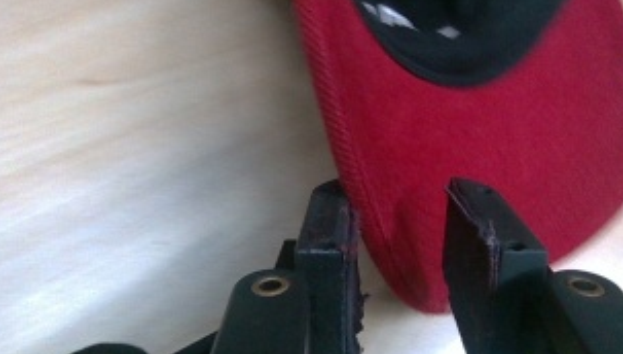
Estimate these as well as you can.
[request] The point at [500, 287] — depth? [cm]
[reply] 7.2
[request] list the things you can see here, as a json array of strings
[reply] ["red cap", "black gripper jaws", "light wooden surface"]
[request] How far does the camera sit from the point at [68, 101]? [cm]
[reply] 16.7
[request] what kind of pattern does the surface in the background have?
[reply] pale wood grain
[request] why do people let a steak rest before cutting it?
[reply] resting helps the meat hold onto its juices when you slice it.
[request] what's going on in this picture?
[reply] a black gripper has its two jaws on either side of the edge of a red cap's brim, over a light wooden surface.
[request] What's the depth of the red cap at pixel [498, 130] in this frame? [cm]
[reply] 17.5
